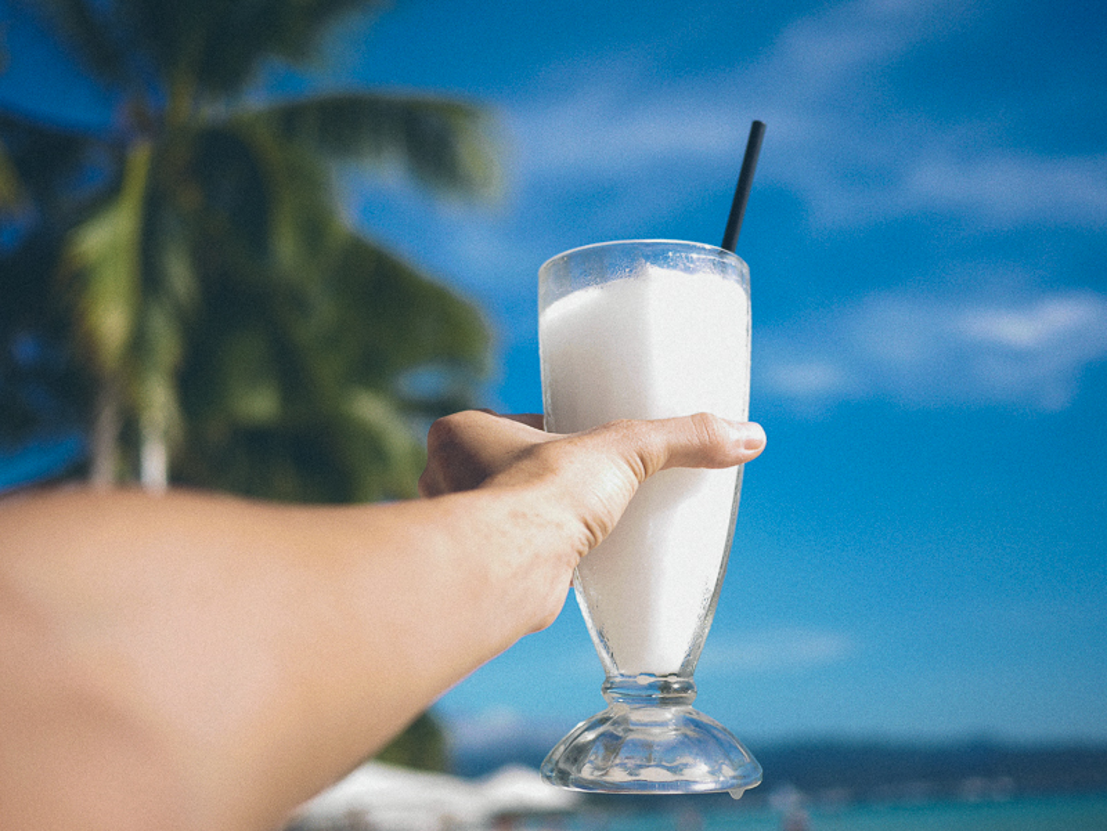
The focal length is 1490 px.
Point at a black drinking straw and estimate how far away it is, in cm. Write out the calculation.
Pixel: (743, 187)
Endpoints: (728, 250), (760, 122)
Span in the image = √((760 - 728)² + (250 - 122)²) = 132 px
Physical span ≈ 4.7 cm
Depth = focal length × physical span / span in the image = 1490 × 4.7 / 132 = 53.1 cm
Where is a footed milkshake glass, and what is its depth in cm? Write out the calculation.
Pixel: (671, 519)
Endpoints: (646, 241), (655, 792)
Span in the image = √((655 - 646)² + (792 - 241)²) = 551 px
Physical span ≈ 18.5 cm
Depth = focal length × physical span / span in the image = 1490 × 18.5 / 551 = 50.0 cm
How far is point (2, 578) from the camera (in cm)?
31.7
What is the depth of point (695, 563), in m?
0.51
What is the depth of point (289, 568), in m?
0.34
